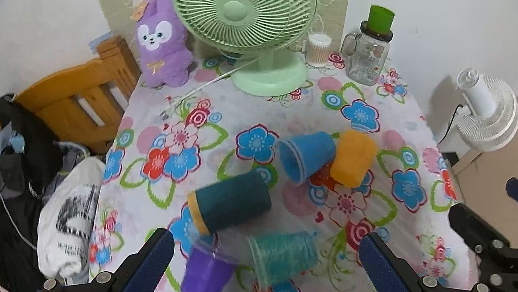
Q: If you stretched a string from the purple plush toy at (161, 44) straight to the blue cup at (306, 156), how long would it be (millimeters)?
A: 386 millimeters
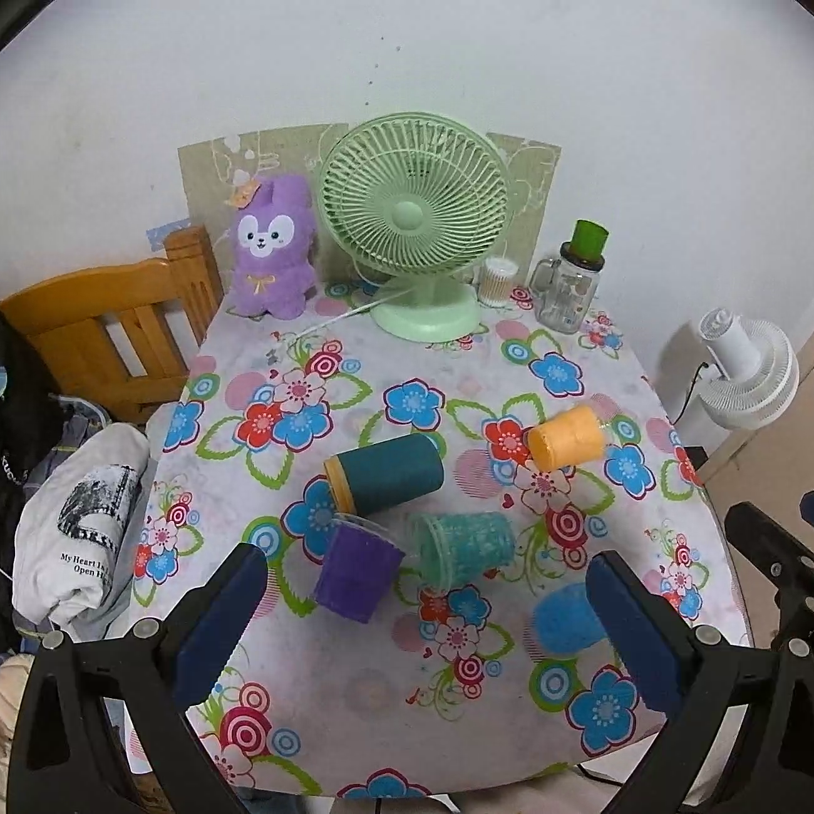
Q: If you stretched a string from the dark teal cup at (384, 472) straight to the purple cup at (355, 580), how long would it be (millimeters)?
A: 109 millimeters
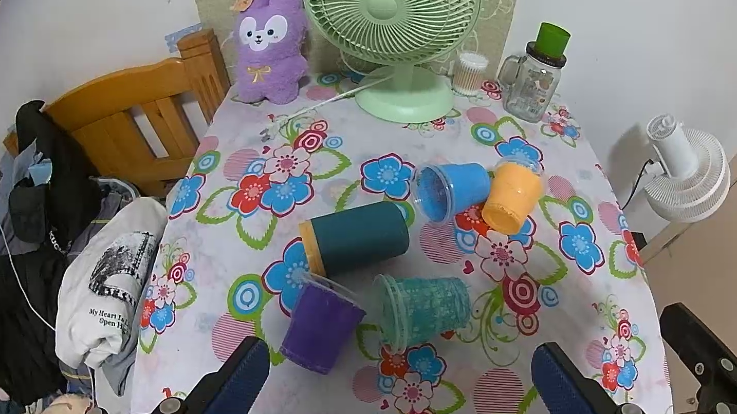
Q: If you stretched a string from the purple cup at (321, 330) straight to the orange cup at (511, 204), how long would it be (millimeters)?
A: 252 millimeters
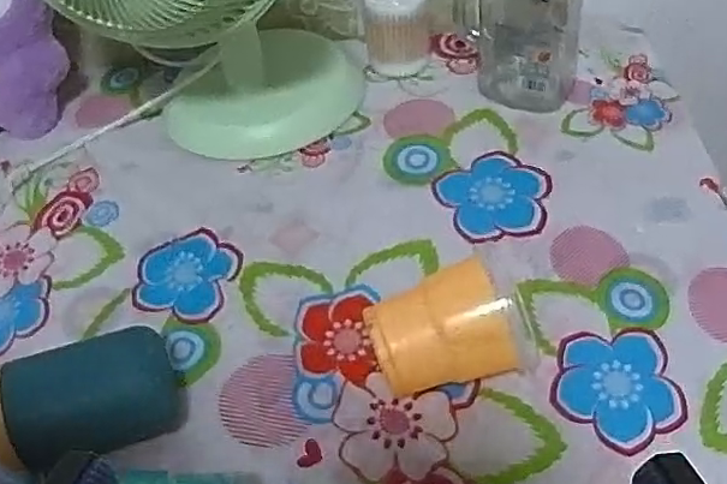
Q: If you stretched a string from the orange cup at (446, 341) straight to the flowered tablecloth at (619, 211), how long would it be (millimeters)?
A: 199 millimeters
